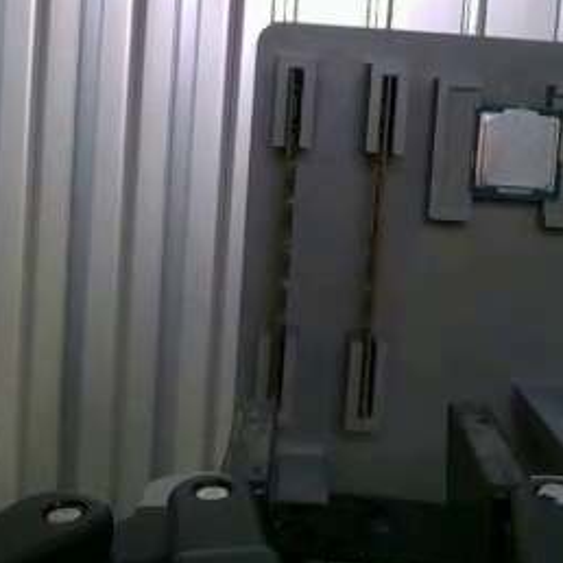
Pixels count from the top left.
> How wide is the small square silver-topped chip, so I know how far to open the claw (cm)? Say it as you would aloud.
three centimetres
